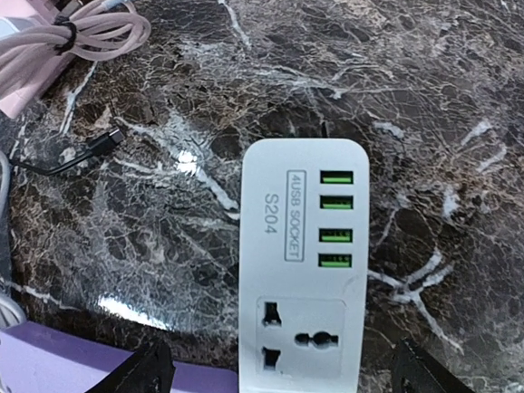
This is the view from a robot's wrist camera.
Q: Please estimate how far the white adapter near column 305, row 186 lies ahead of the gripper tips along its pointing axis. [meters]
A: 0.044 meters
